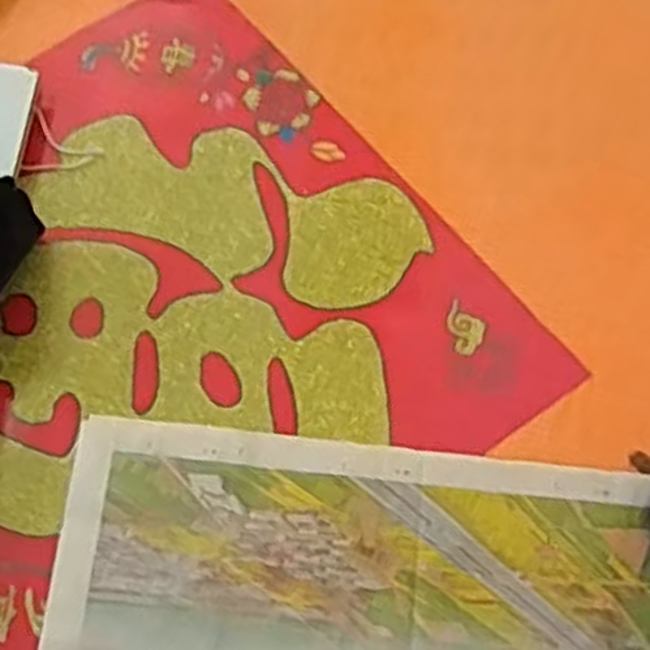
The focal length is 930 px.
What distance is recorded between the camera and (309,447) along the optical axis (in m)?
0.540

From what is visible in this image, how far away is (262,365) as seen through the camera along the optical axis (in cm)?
56.8

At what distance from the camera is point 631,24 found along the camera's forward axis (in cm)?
72.0

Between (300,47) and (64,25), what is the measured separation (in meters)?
0.184

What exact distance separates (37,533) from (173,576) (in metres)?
0.084

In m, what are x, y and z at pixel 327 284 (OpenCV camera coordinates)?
(0.001, -0.025, 0.599)

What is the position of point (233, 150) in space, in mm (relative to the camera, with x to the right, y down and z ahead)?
(-63, -117, 643)

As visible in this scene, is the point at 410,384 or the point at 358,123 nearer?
the point at 410,384

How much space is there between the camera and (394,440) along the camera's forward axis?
1.804ft

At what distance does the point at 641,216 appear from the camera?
2.063ft

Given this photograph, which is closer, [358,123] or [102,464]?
[102,464]

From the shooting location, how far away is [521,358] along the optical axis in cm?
58.1

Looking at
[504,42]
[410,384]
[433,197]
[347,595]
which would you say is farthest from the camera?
[504,42]

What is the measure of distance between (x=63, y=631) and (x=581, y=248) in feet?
1.299

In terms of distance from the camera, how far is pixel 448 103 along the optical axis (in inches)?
26.51

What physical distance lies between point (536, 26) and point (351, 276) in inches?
9.89

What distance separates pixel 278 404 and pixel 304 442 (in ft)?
0.101

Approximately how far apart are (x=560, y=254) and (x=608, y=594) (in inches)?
8.63

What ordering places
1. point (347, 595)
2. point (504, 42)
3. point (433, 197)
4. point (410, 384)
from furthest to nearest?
point (504, 42)
point (433, 197)
point (410, 384)
point (347, 595)

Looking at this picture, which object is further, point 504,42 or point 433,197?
point 504,42

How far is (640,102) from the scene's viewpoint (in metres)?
0.678

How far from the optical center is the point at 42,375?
1.822 ft

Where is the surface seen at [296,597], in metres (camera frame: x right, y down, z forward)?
(-0.016, 0.150, 0.499)
